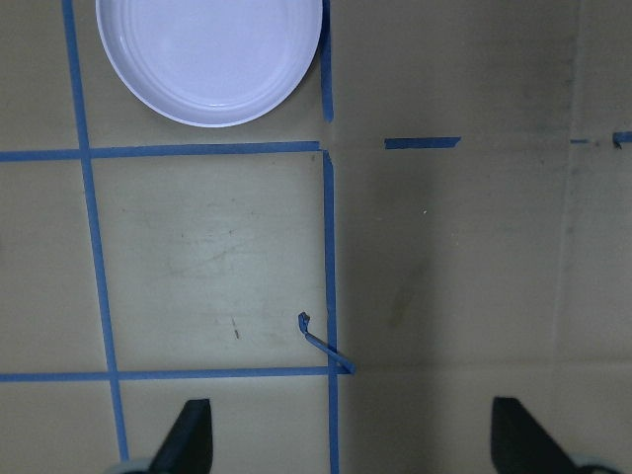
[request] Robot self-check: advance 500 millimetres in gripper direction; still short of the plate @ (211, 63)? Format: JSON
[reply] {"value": false}
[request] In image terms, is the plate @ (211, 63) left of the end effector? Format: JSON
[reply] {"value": true}
